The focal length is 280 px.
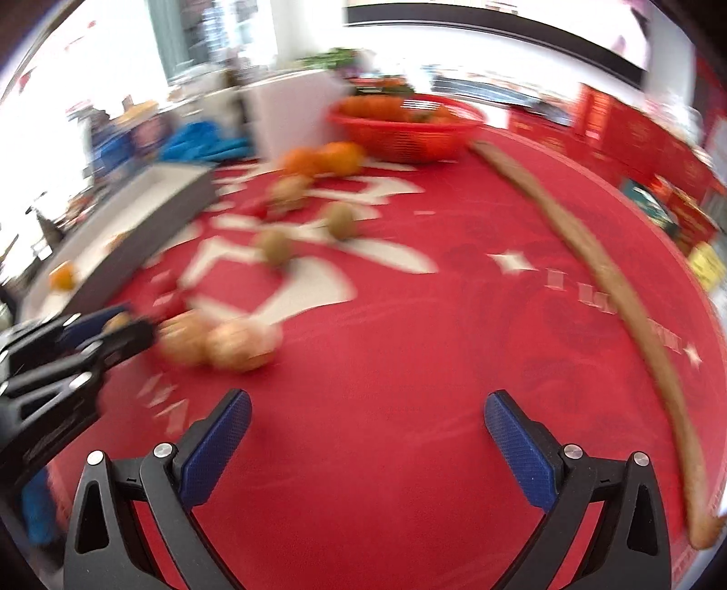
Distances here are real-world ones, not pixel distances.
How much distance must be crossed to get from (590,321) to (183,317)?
0.756ft

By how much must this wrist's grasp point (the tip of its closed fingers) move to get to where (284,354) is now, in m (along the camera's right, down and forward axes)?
(-0.041, -0.014, 0.005)

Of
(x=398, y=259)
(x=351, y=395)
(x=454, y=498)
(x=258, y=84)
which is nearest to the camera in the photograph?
(x=454, y=498)

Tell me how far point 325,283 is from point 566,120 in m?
1.60

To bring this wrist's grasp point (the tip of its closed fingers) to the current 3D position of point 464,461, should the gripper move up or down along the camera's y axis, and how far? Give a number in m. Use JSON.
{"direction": "down", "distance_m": 0.026}

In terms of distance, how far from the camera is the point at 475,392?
0.382 feet

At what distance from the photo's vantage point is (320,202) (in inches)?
8.30

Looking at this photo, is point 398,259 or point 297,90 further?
point 297,90

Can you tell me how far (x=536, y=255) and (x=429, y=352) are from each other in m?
0.11

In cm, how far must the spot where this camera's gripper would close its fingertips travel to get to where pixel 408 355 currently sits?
2.4

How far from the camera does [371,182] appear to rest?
0.737 ft

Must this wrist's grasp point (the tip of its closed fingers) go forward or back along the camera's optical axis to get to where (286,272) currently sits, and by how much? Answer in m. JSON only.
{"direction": "forward", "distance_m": 0.037}

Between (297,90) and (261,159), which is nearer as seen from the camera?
(297,90)

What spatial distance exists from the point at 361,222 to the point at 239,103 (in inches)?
9.59

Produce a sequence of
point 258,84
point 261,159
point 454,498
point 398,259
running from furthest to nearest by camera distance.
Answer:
point 261,159 > point 258,84 > point 398,259 > point 454,498

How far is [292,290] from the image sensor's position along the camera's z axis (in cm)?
15.8

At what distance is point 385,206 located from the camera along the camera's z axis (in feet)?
0.66

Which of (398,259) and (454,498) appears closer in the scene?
(454,498)

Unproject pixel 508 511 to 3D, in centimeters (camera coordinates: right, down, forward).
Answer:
(5.9, 8.3, 8.3)

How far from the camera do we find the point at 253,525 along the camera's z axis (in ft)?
0.28

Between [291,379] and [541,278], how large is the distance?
159 mm

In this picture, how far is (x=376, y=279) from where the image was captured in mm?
158

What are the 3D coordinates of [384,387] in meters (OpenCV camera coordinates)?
(0.008, 0.034, 0.121)

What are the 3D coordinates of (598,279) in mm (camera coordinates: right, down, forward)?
(160, -21, 144)

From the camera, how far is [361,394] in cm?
12.0

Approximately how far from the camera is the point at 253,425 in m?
0.11
